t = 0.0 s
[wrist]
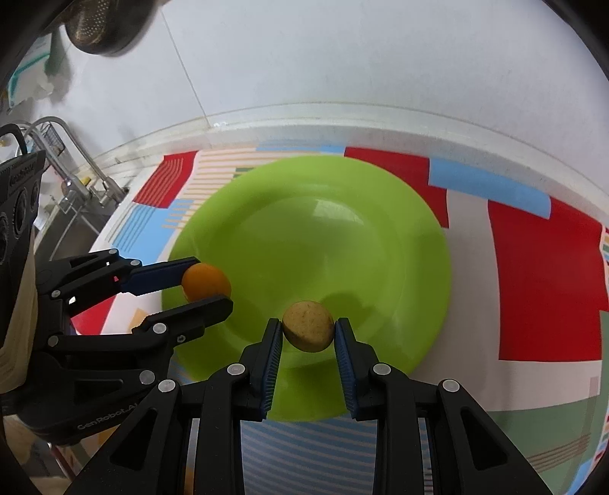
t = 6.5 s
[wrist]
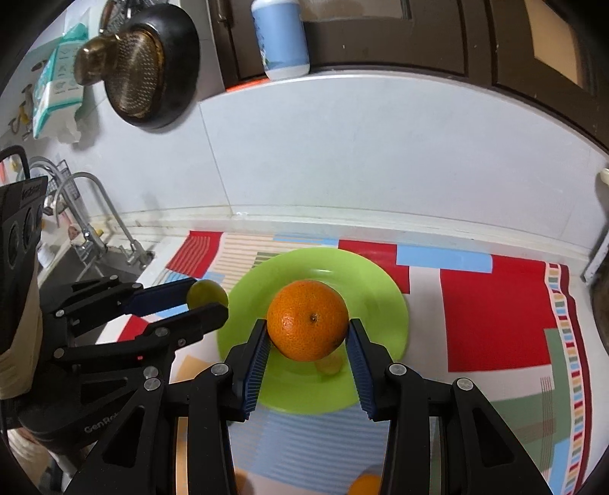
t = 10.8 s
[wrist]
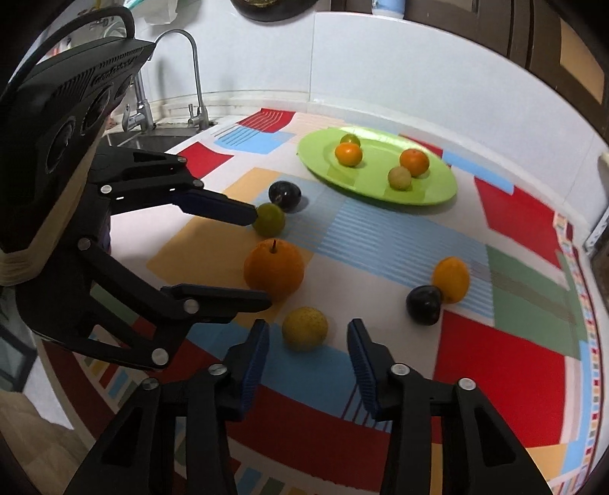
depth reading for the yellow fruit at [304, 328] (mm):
123
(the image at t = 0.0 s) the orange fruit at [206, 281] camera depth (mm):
134
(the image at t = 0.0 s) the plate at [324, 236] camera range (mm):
178
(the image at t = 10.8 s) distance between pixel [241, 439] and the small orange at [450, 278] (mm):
169
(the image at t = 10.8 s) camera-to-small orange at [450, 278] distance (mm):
145
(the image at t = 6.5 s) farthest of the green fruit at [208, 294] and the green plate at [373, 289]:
green plate
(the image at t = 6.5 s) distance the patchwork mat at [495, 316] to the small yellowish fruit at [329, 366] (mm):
224
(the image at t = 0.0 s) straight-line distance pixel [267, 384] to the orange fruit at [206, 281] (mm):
82
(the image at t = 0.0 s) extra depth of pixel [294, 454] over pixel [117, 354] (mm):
37
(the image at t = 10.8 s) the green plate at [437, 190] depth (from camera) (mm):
239
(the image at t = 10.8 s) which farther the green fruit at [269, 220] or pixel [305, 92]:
pixel [305, 92]
